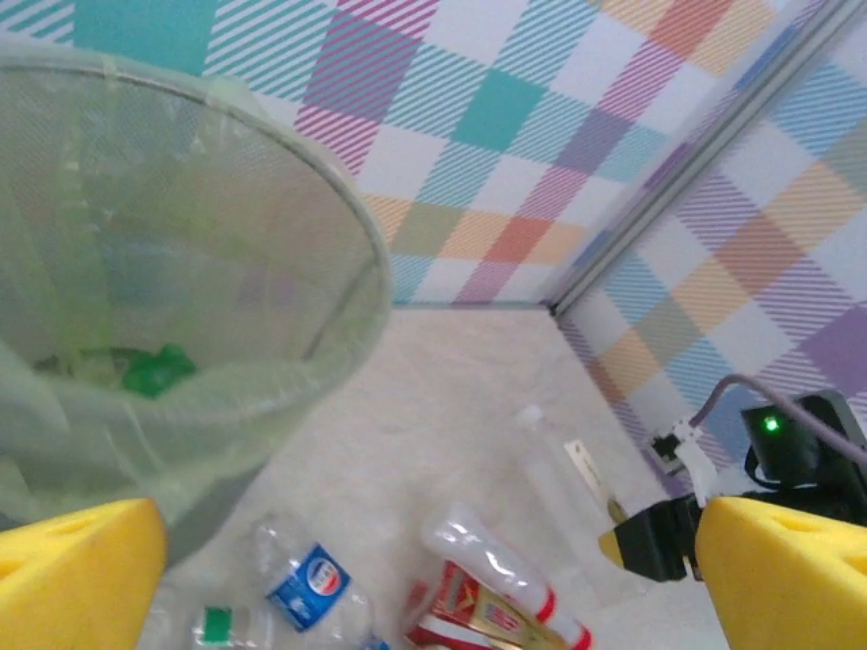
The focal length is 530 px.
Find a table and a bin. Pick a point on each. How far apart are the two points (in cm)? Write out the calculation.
Table: at (420, 393), depth ≈ 67.5 cm
Bin: at (203, 339), depth ≈ 49.5 cm
Gap across the image ≈ 21.3 cm
Depth gap = 67.5 − 49.5 = 18.0 cm
Total distance = √(gap across the image² + depth gap²) = √(21.3² + 18.0²) = 27.9 cm
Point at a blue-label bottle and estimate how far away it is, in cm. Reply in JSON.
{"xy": [308, 589], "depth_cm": 40.6}
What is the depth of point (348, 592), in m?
0.42
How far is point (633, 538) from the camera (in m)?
0.46
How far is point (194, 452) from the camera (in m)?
0.21
